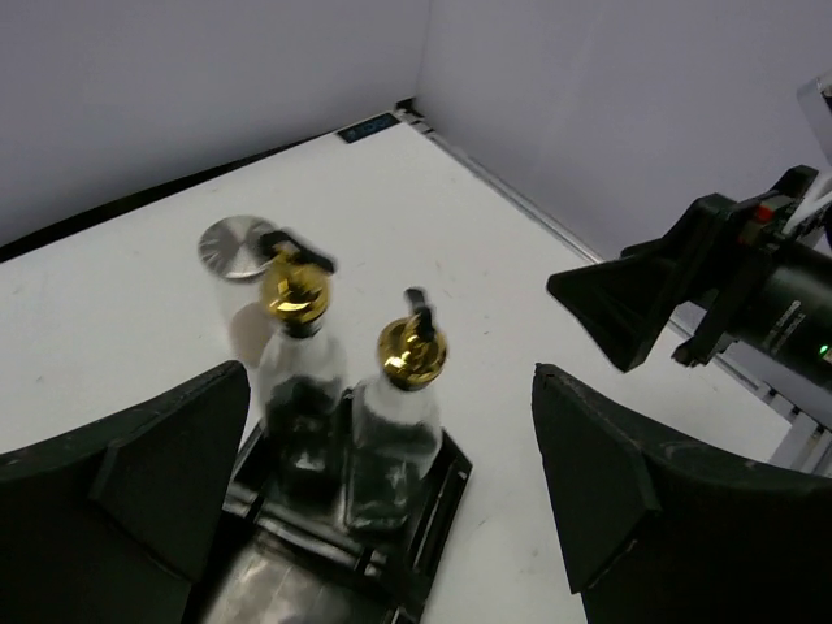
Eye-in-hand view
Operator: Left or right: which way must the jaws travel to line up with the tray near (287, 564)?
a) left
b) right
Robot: a) left
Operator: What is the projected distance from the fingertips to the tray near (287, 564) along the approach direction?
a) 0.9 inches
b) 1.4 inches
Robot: a) 0.9 inches
